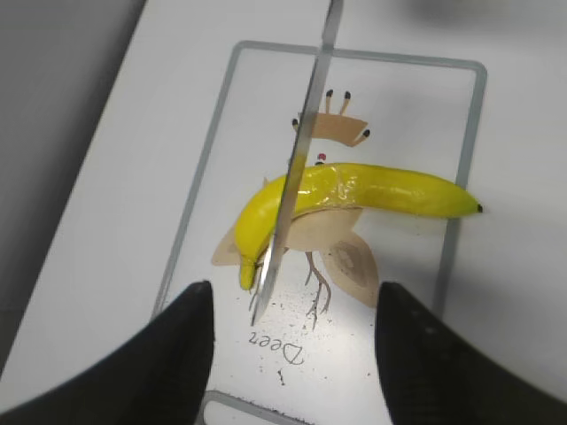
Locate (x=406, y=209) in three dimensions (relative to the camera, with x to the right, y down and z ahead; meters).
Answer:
(0.085, 0.007, 0.311)

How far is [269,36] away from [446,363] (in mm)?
372

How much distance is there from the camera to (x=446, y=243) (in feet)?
1.063

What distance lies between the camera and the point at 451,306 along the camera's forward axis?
0.321 metres

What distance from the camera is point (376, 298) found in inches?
12.91

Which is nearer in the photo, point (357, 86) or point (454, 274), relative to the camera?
point (454, 274)

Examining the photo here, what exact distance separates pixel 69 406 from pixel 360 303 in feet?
0.931

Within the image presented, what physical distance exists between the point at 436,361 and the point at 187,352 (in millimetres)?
51

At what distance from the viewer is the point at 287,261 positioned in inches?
13.77

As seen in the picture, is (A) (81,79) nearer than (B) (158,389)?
No

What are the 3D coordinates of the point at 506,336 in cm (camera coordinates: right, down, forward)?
(15.4, 9.6, 30.8)

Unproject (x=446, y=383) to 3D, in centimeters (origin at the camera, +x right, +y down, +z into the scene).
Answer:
(2.6, 3.1, 7.3)

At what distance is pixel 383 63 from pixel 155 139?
21.7 centimetres

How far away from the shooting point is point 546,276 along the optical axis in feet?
1.014

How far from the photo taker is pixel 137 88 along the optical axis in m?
0.429

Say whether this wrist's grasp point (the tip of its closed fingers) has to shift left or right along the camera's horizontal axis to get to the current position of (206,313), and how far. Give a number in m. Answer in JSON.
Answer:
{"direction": "left", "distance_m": 0.022}

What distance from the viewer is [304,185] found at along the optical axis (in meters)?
0.325

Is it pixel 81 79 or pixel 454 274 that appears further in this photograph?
pixel 81 79

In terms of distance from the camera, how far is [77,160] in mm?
459

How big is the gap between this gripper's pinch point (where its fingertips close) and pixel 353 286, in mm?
222

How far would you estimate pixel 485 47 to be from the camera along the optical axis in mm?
351

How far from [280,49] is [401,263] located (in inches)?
8.39

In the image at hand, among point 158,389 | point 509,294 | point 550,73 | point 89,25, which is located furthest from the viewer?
point 89,25

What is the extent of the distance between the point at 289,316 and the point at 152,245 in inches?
5.54

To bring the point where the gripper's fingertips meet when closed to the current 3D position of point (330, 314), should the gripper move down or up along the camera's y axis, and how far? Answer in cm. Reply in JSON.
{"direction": "down", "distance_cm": 5.6}

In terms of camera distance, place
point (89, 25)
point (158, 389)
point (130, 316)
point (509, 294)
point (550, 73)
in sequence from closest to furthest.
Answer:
point (158, 389), point (509, 294), point (550, 73), point (130, 316), point (89, 25)

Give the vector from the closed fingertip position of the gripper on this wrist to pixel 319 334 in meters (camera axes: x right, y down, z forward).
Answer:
(0.023, 0.070, 0.213)
